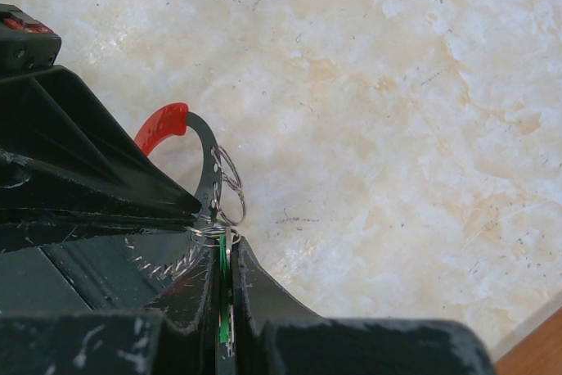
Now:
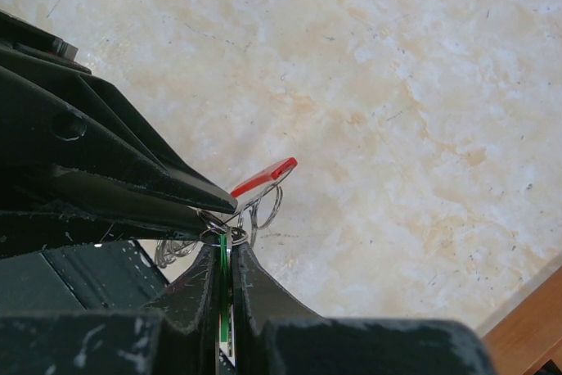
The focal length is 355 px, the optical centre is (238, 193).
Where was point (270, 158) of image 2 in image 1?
[285, 132]
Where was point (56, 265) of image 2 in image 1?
[53, 257]
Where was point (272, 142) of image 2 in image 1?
[288, 114]
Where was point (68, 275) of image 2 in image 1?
[67, 268]
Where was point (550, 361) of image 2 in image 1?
out of view
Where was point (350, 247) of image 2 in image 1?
[378, 232]
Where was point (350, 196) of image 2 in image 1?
[378, 173]
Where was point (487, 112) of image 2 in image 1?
[543, 70]
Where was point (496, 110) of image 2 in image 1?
[554, 66]
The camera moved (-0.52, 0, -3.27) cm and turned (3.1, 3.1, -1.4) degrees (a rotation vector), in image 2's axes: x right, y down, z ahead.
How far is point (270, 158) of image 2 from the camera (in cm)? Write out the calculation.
Match in image 1: (285, 132)
Lens distortion: small
Corrected for the turn = (285, 132) rotated by (-3.1, -3.1, 1.4) degrees = (267, 153)
Disparity in y = 153 − 158 = -5 px, too small to triangulate
Depth by eye ≈ 29.6 cm
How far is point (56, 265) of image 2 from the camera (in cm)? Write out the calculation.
Match in image 1: (53, 257)
Lens distortion: small
Corrected for the turn = (53, 257) rotated by (-3.1, -3.1, 1.4) degrees = (24, 274)
Disparity in x = 24 − 56 = -32 px
Pixels from centre = 24 − 238 = -214 px
Depth = (focal length × move right − pixels from centre × move ahead) / disparity = (355 × (-0.52) − (-214) × (-3.27)) / (-32) = (-184.6 − 699.78) / (-32) = -884.38 / (-32) = 27.6 cm
